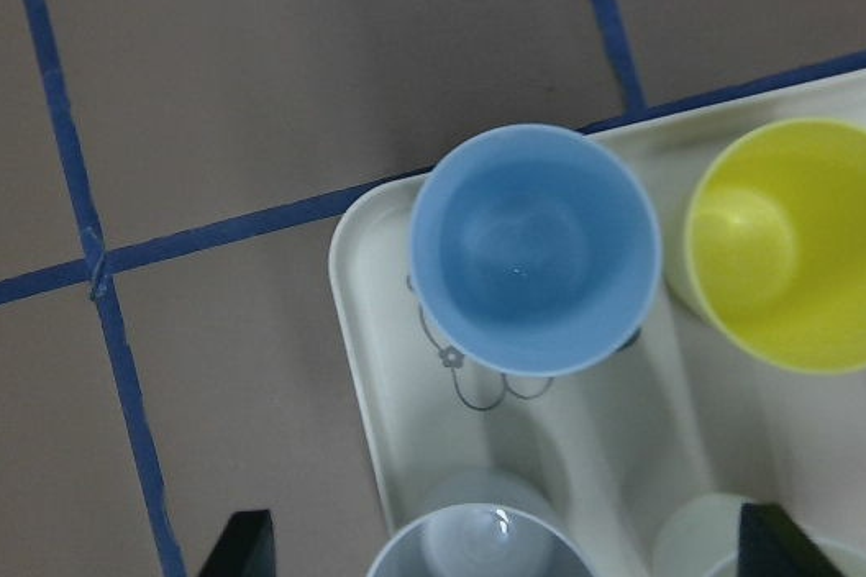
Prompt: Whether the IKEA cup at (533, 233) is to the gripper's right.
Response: yes

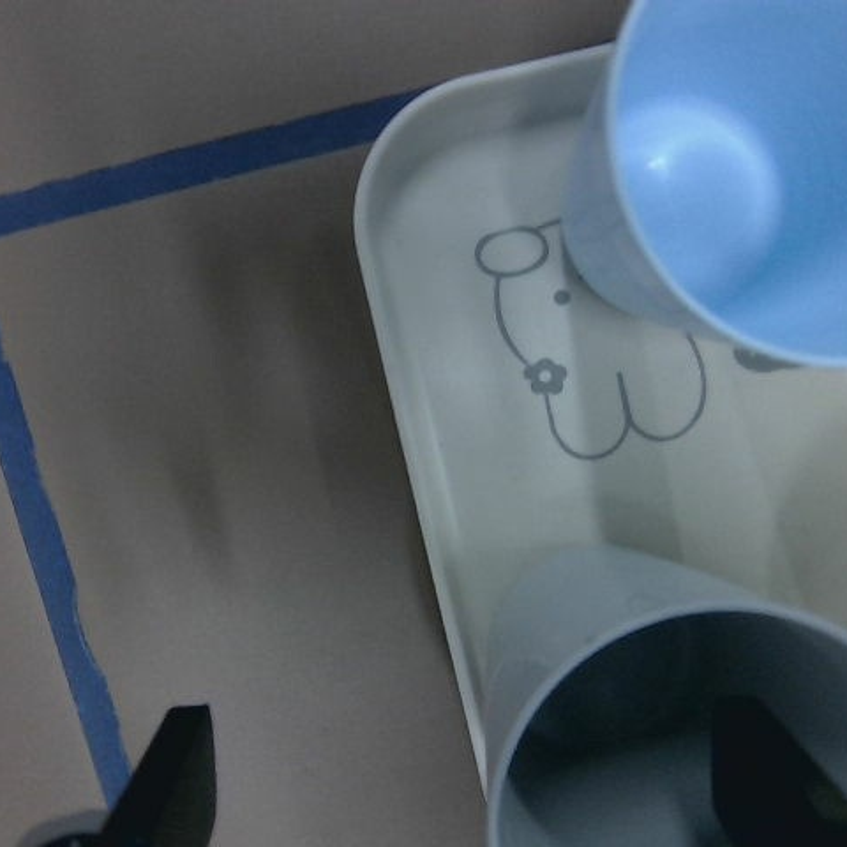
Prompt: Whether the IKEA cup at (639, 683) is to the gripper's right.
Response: yes

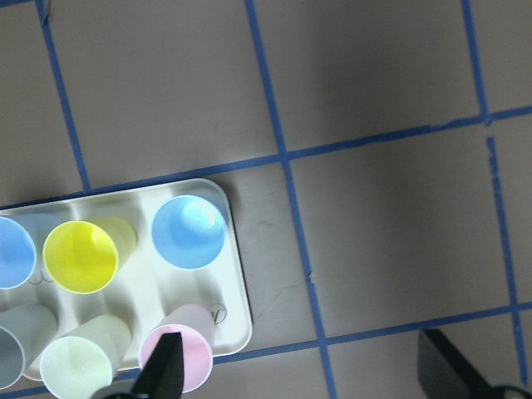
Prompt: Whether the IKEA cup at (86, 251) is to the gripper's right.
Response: no

